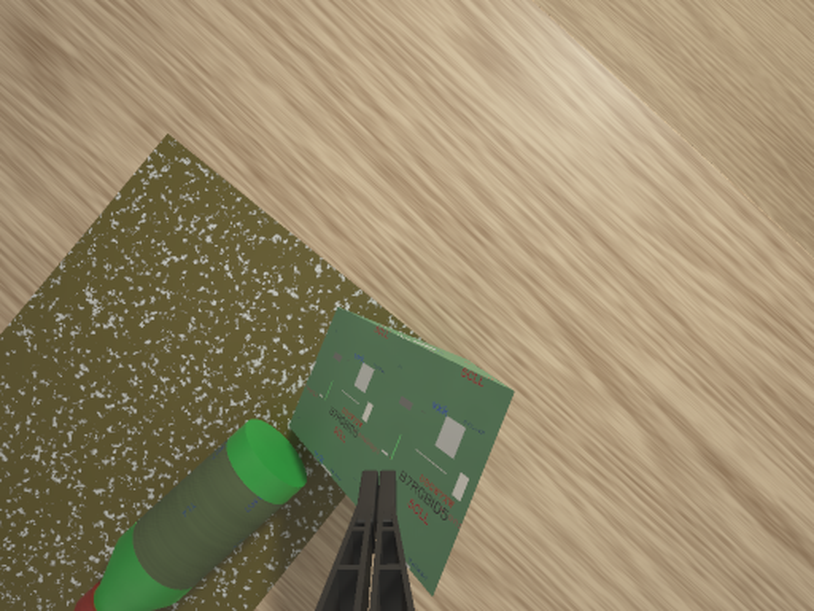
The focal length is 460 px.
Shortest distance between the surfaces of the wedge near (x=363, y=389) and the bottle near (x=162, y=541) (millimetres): 7
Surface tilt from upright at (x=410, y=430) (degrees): 36
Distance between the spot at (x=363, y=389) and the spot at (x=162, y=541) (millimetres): 141
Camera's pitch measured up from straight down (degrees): 1
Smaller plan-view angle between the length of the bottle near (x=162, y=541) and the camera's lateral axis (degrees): 42
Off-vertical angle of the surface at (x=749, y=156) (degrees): 90
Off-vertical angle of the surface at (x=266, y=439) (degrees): 0
